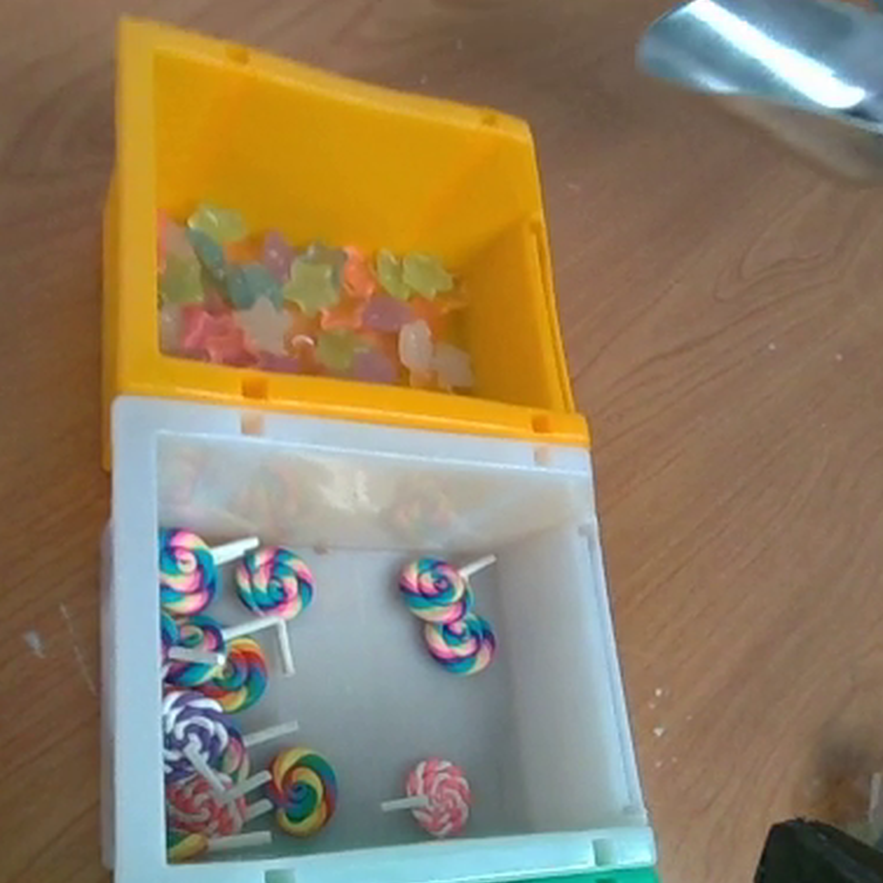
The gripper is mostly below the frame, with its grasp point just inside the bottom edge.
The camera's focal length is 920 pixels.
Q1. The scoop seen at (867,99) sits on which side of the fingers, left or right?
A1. right

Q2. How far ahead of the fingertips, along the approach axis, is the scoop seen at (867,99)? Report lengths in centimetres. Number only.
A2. 28.0

